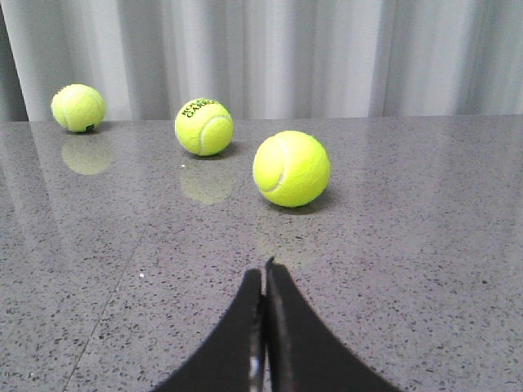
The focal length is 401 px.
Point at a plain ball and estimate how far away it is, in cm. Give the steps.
Position in the image: (292, 168)
Endpoints: (252, 169), (330, 169)
Size in pixels = 330 - 252 = 78 px
Real size: about 6.6 cm
Distance from the camera = focal length * real size / size in pixels = 401 * 6.6 / 78 = 33.9 cm
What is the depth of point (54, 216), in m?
0.35
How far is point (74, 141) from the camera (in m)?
0.53
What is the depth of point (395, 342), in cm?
21.6
